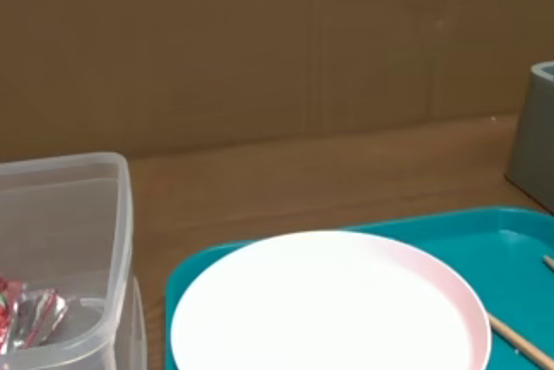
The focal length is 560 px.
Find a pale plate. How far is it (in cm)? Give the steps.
Pixel: (330, 336)
Opposite edges: (171, 342), (489, 342)
Size in pixels = 489 − 171 = 318 px
Real size ≈ 17.9 cm
Depth = focal length × real size / size in pixels = 560 × 17.9 / 318 = 31.5 cm
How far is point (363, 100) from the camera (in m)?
0.622
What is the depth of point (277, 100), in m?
0.604
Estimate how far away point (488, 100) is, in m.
0.653
